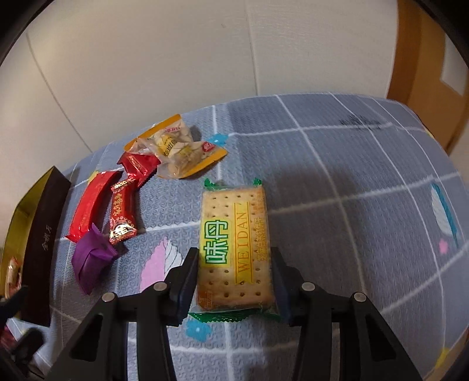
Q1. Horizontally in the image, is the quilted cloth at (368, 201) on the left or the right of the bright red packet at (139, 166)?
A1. Right

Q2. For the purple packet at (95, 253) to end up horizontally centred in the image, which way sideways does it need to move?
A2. Right

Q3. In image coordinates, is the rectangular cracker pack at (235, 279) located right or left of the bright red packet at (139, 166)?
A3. Right

